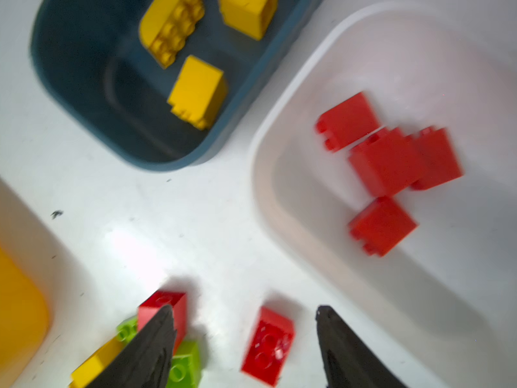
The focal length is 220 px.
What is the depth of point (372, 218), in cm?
17.8
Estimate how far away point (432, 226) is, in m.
0.187
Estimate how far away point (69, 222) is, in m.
0.230
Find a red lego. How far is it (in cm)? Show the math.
Pixel: (267, 346)
Opposite edges: (251, 340), (287, 354)
Size in pixels = sqrt((287 - 251)^2 + (354 - 340)^2) = 39 px
Physical size ≈ 3.2 cm
Depth = focal length * physical size / size in pixels = 220 * 3.2 / 39 = 18.1 cm
